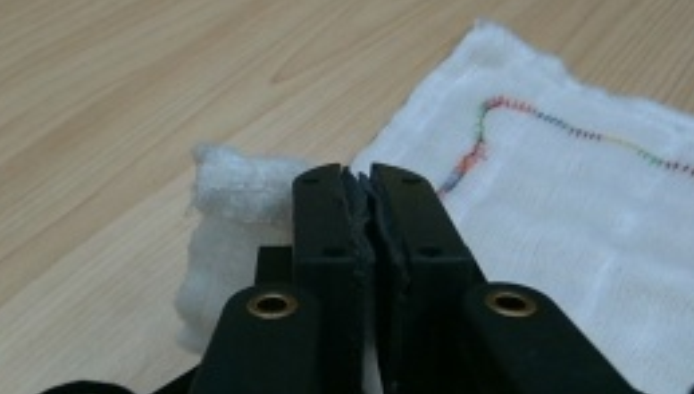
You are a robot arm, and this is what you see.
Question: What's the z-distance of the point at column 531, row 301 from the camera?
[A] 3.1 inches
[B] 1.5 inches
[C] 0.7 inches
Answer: A

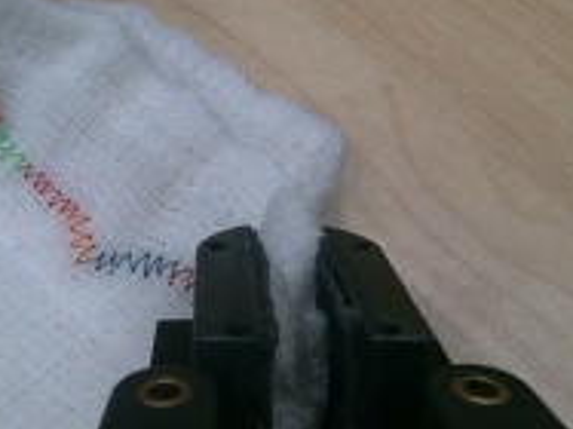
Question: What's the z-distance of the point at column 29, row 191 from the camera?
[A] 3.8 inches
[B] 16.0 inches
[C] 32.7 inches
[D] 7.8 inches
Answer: A

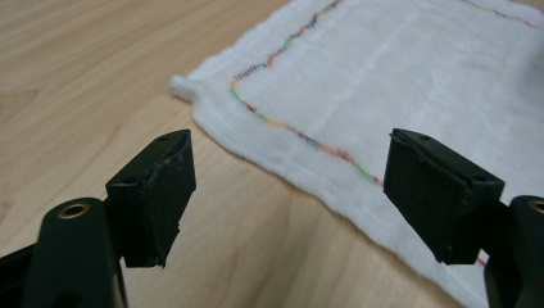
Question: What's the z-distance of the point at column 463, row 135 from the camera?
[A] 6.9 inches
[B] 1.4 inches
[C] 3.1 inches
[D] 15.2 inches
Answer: A

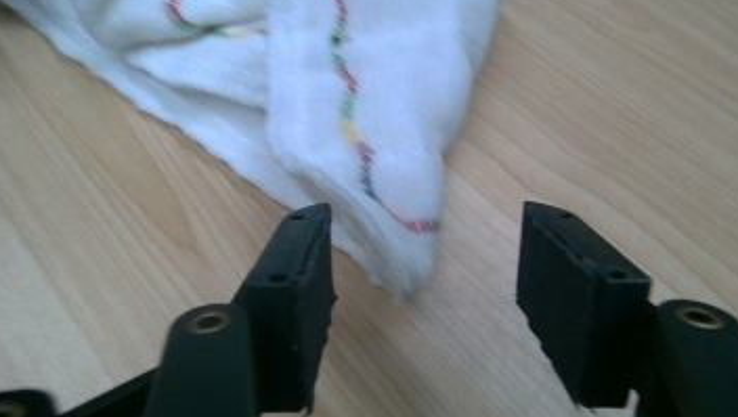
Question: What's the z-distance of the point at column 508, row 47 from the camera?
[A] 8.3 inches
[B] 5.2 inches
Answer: A

